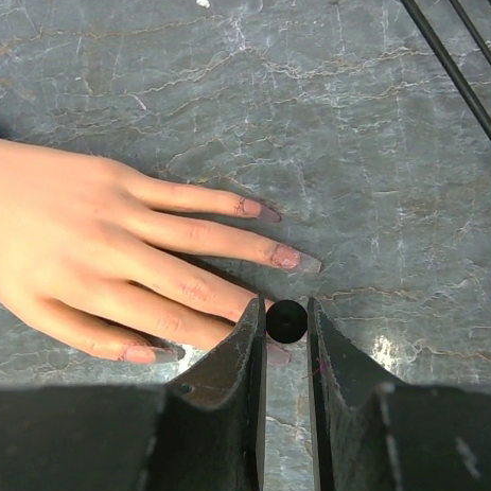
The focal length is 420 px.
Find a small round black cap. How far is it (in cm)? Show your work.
Position in the image: (286, 317)
Endpoints: (286, 300), (286, 343)
Apparent size = 343 − 300 = 43 px
True size ≈ 1.4 cm
Depth = focal length × true size / apparent size = 420 × 1.4 / 43 = 13.7 cm
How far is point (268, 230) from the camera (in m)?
0.21
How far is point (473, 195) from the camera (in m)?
0.20
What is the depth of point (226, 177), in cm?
21.3
